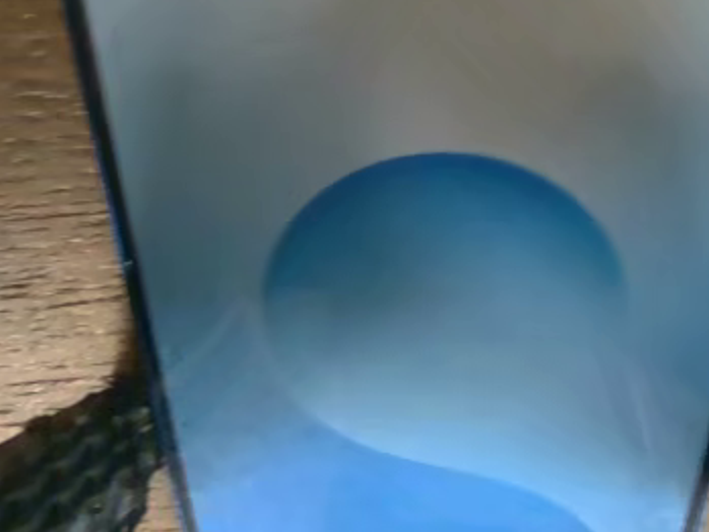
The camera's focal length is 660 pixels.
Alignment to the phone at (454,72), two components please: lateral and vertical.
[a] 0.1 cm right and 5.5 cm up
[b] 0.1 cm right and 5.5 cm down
a
